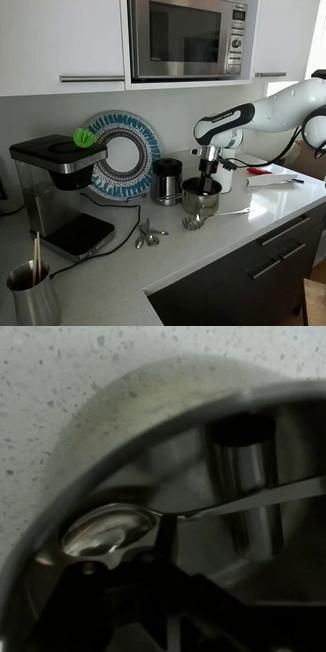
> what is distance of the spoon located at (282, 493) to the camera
0.16 meters
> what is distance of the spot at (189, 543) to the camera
0.21 meters
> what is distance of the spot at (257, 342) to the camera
0.17 meters
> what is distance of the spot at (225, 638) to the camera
0.07 meters
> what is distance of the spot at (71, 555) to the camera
0.19 meters
